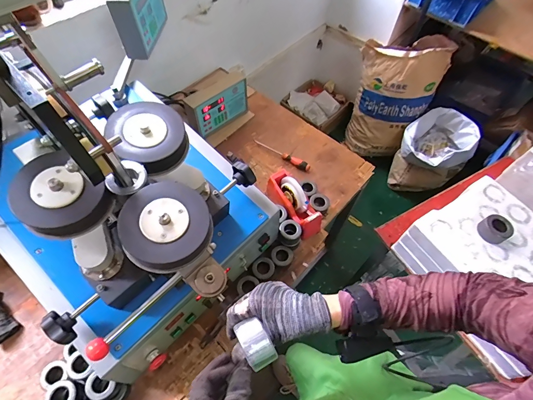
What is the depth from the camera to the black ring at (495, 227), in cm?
71.9
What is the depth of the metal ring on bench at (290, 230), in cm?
88.0
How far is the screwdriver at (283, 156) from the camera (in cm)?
107.8
